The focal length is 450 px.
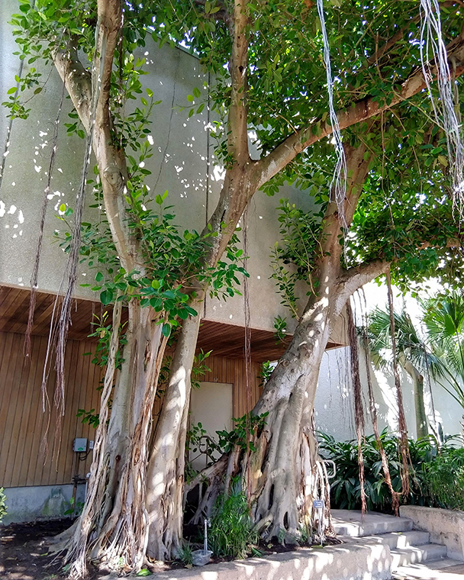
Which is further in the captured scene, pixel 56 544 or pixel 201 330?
pixel 201 330

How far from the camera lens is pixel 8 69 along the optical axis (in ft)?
14.9

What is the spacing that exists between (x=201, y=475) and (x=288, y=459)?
933mm

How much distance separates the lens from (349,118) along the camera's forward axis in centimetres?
416

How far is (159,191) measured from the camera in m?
5.25

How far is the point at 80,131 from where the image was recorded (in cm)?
429

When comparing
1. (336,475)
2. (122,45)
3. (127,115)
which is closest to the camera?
(122,45)

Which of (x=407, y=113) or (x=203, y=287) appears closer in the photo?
(x=203, y=287)

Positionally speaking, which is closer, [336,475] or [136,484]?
[136,484]

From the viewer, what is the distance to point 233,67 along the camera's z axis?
14.2 feet

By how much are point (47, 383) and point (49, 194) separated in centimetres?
268

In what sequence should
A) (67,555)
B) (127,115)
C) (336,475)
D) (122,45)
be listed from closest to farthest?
(67,555)
(122,45)
(127,115)
(336,475)

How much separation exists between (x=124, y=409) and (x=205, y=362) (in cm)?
353

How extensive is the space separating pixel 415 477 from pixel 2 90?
21.6 ft

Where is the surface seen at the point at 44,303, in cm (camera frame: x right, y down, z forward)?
(-195, 14, 471)

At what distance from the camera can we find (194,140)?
5.75 meters

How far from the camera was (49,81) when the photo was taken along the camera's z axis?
4.86 m

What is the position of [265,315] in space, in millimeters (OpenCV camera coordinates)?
(432, 325, 5758)

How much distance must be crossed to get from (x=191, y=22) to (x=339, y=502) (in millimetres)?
6523

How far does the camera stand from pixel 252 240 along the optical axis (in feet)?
19.5

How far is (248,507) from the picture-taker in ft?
14.1

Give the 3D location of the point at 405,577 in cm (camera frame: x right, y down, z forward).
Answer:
(173, 286, 450)

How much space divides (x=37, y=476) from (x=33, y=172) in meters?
3.70
